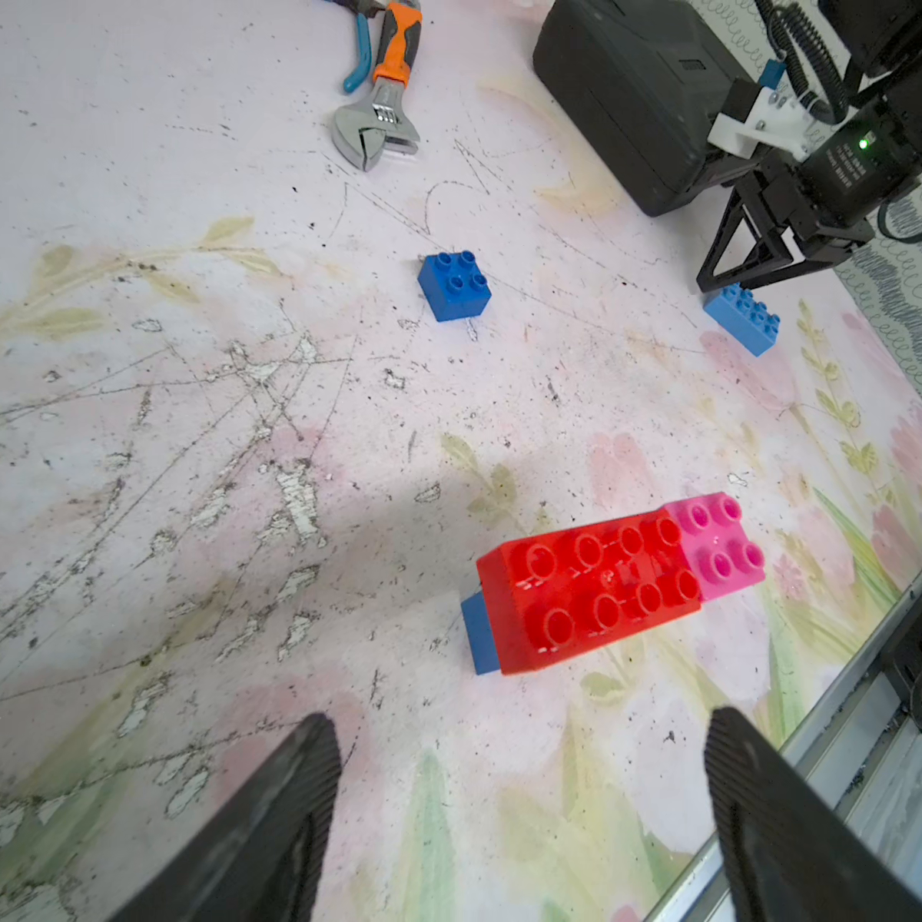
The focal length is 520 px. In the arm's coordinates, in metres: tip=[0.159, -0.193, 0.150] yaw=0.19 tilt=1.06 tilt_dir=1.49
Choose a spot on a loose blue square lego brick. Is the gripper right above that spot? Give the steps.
Loose blue square lego brick: pixel (454, 285)
Spot straight below the gripper: (369, 757)
Error right in the picture ≈ 0.011 m
Error up in the picture ≈ 0.224 m
Picture right, in the arm's axes = (cos(yaw), sin(yaw)) = (cos(0.19), sin(0.19)) = (0.982, 0.189)
Picture up, in the arm's axes = (-sin(yaw), cos(yaw)) = (-0.189, 0.982)
Move = error right × picture right + error up × picture up = 0.011 × (0.982, 0.189) + 0.224 × (-0.189, 0.982) = (-0.032, 0.222) m
New position = tip + move = (0.159, -0.193) + (-0.032, 0.222) = (0.127, 0.029) m
Length of the move = √((-0.032)² + 0.222²) = 0.224 m
Lined up (within 0.02 m)? 0.224 ≥ 0.02, so no
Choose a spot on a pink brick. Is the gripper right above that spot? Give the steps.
Pink brick: pixel (716, 542)
Spot straight below the gripper: (369, 757)
Error right in the picture ≈ 0.084 m
Error up in the picture ≈ 0.057 m
Picture right, in the arm's axes = (cos(yaw), sin(yaw)) = (cos(0.19), sin(0.19)) = (0.982, 0.189)
Picture up, in the arm's axes = (-sin(yaw), cos(yaw)) = (-0.189, 0.982)
Move = error right × picture right + error up × picture up = 0.084 × (0.982, 0.189) + 0.057 × (-0.189, 0.982) = (0.072, 0.072) m
New position = tip + move = (0.159, -0.193) + (0.072, 0.072) = (0.231, -0.121) m
Length of the move = √(0.072² + 0.072²) = 0.102 m
Lined up (within 0.02 m)? 0.102 ≥ 0.02, so no
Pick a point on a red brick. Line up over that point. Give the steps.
Red brick: pixel (585, 592)
Spot straight below the gripper: (369, 757)
Error right in the picture ≈ 0.032 m
Error up in the picture ≈ 0.037 m
Picture right, in the arm's axes = (cos(yaw), sin(yaw)) = (cos(0.19), sin(0.19)) = (0.982, 0.189)
Picture up, in the arm's axes = (-sin(yaw), cos(yaw)) = (-0.189, 0.982)
Move = error right × picture right + error up × picture up = 0.032 × (0.982, 0.189) + 0.037 × (-0.189, 0.982) = (0.024, 0.042) m
New position = tip + move = (0.159, -0.193) + (0.024, 0.042) = (0.183, -0.151) m
Length of the move = √(0.024² + 0.042²) = 0.048 m
Lined up before the move (within 0.02 m)? 0.048 ≥ 0.02, so no
